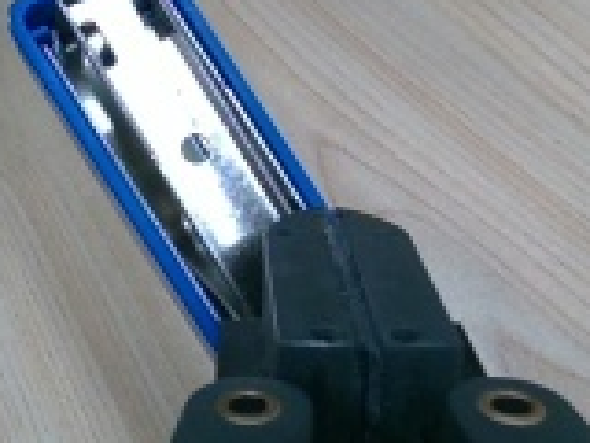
What's the difference between how far the surface at <38, 334> is and how far the surface at <348, 278> is from the camera in cm? No need to be exact.
9 cm.
What's the difference between how far the surface at <543, 108> is and how far the surface at <127, 359> is from the camera in cm? No need to be exact.
3 cm.
I'd like the distance from the camera to the surface at <366, 138>. I need it in cm. No need to be exact.
21 cm.
Could you estimate how far the surface at <425, 23> is from the camera in cm? No need to be exact.
23 cm.
Camera distance of the surface at <448, 57> in cm? No need to be exact.
22 cm.
How far is it from the surface at <543, 108> over to the surface at <38, 334> in cm? No need to be exact.
14 cm.
